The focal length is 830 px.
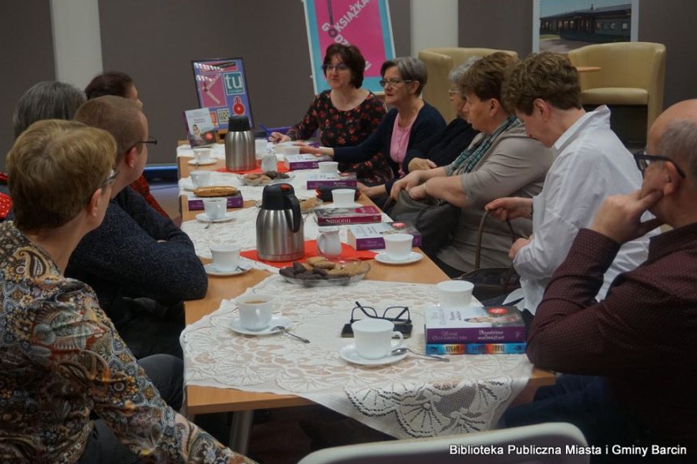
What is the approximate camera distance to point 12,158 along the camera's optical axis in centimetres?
140

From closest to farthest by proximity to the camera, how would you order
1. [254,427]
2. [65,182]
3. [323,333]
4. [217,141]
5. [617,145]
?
[65,182], [323,333], [617,145], [254,427], [217,141]

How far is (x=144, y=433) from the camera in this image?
128 centimetres

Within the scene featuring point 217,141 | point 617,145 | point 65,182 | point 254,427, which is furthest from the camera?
point 217,141

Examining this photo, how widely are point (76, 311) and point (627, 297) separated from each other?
34.6 inches

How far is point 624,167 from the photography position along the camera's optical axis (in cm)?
225

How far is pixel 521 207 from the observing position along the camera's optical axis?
2.79 m

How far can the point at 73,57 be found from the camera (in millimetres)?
7635

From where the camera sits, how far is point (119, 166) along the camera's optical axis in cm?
220

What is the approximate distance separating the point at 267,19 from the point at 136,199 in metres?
5.53

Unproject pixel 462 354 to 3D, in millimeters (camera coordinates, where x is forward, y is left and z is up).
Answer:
(1654, -226, -243)

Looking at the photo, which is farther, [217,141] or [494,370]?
[217,141]

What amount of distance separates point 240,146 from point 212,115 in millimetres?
1483

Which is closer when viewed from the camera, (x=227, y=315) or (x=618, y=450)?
(x=618, y=450)

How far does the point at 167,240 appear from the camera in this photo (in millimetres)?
2622

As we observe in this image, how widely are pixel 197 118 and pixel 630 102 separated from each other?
4.54 meters

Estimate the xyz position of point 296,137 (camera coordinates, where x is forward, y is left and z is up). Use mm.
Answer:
(5399, 335, 608)

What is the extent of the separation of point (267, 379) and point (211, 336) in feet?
0.89

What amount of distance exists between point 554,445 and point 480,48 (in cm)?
715

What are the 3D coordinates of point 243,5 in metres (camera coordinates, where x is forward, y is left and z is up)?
(7.84, 0.99, 2.12)

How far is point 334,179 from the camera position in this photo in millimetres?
3502

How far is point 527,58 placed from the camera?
2522mm

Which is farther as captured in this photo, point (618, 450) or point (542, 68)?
point (542, 68)
